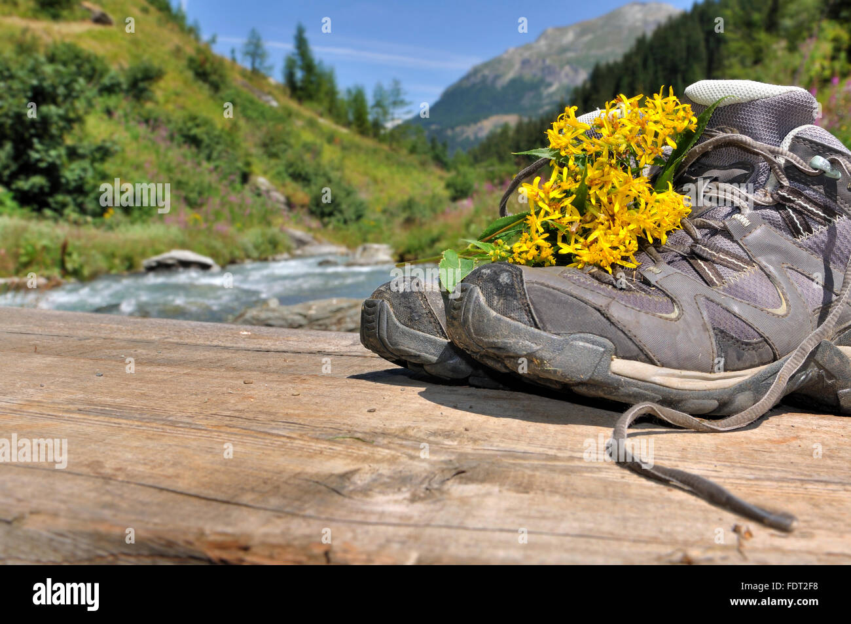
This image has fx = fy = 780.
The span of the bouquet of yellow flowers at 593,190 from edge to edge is 0.08 m.
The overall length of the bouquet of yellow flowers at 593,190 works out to 0.16 m.
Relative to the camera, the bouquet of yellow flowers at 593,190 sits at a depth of 0.38 m.
